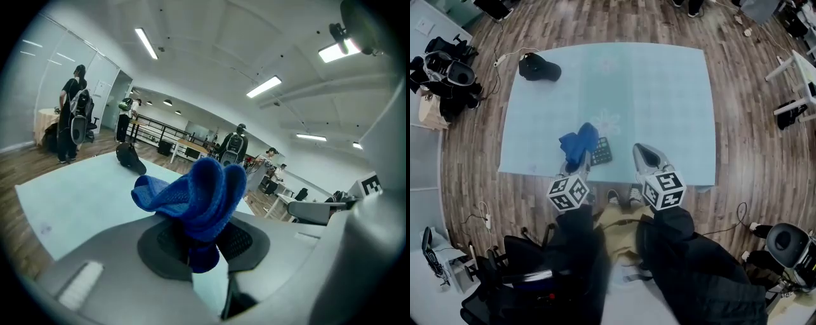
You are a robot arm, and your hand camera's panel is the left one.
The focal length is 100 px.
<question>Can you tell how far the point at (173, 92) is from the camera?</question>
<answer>approximately 300.4 cm</answer>
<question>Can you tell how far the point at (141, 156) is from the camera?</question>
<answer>approximately 230.1 cm</answer>
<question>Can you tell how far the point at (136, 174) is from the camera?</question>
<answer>approximately 51.2 cm</answer>
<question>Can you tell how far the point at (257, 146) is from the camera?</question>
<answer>approximately 448.6 cm</answer>
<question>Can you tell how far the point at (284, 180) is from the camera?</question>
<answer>approximately 404.2 cm</answer>
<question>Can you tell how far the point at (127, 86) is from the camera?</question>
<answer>approximately 242.3 cm</answer>
